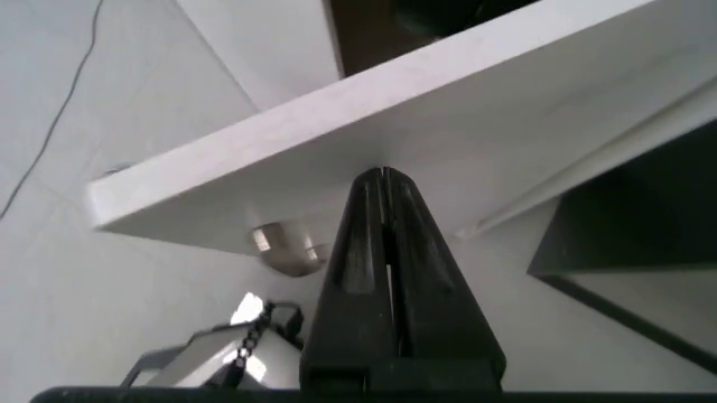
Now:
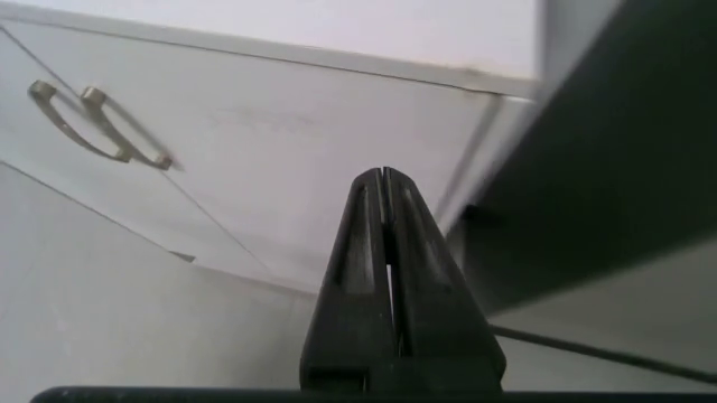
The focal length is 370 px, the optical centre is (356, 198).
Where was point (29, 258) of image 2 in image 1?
[133, 89]
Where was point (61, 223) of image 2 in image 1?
[164, 62]
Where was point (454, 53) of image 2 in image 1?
out of view
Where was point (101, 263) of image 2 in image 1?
[194, 111]
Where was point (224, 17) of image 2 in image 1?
out of view
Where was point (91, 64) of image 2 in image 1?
out of view
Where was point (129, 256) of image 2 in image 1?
[220, 112]
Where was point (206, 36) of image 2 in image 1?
out of view
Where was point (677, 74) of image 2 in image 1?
out of view
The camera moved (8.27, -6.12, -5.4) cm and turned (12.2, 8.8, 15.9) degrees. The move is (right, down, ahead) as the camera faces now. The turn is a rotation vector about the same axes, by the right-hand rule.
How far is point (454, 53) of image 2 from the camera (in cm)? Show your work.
Same point in image 1: out of view, so can't triangulate
Depth by eye ≈ 18.5 cm
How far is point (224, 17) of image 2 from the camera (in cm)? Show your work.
Same point in image 1: out of view, so can't triangulate
Depth by eye ≈ 20.0 cm
